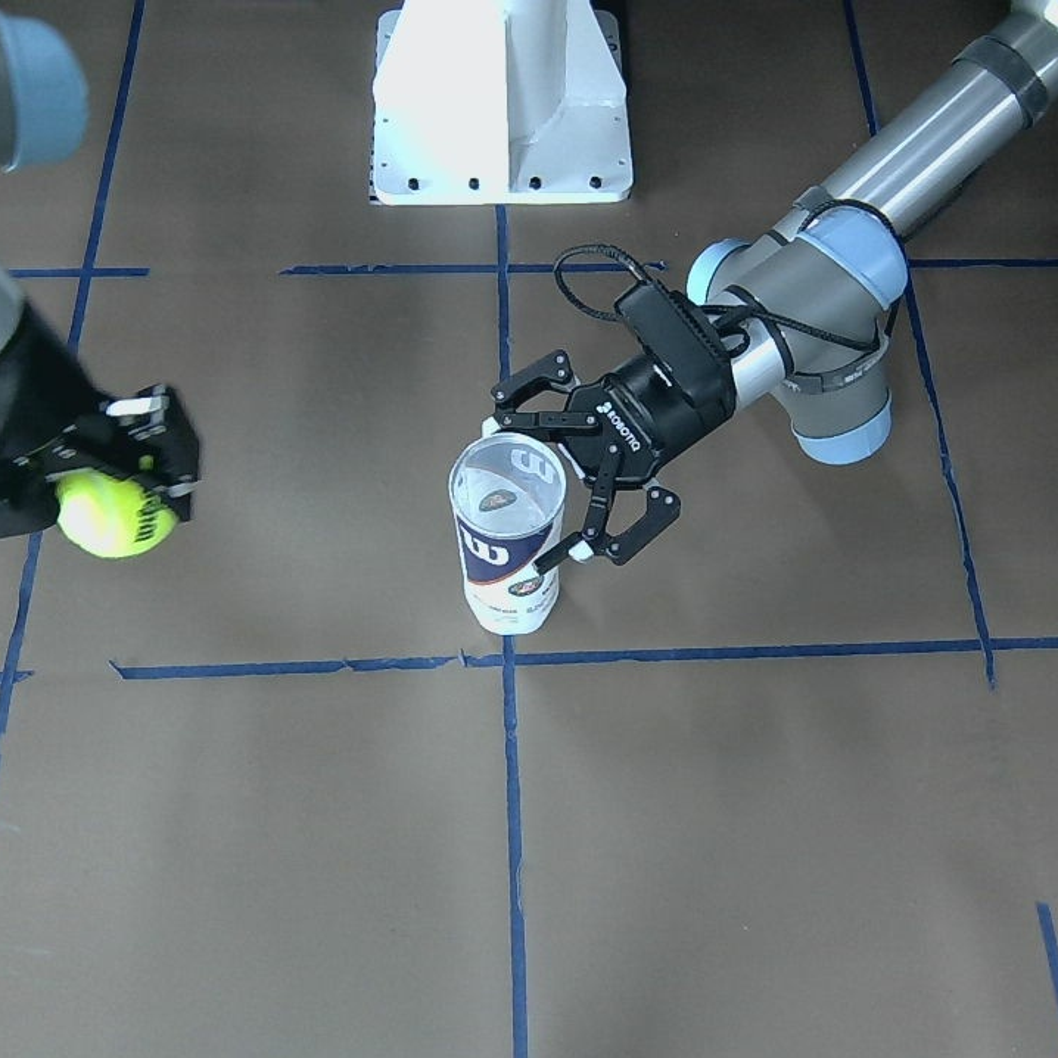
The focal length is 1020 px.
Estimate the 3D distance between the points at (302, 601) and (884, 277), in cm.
51.6
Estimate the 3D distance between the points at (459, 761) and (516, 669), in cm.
8.6
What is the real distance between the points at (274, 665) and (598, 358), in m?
0.404
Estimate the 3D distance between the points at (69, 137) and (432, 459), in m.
0.416
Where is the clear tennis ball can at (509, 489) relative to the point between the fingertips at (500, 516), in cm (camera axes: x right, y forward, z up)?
0.2, 5.6, 2.1
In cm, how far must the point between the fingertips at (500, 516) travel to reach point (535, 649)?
18.3
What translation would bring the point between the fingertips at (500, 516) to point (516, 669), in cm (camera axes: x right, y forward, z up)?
0.2, 14.1, -12.2
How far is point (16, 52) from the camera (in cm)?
51.2
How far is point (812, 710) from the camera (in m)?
0.830
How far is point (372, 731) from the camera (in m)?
0.807
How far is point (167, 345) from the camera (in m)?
0.938
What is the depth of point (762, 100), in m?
1.113
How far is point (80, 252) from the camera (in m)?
0.980
